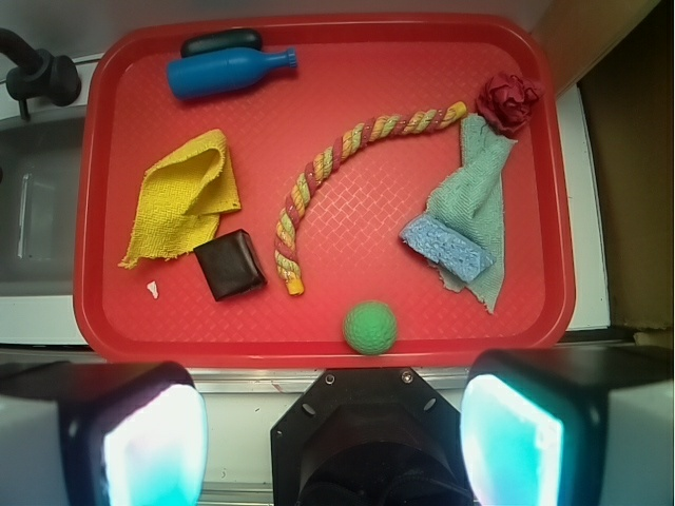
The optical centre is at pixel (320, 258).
Please state where the dimpled mint-green ball is relative to the camera as three numbers (x, y, z) in mm, using axes x right, y up, z backward. (35, -50, -249)
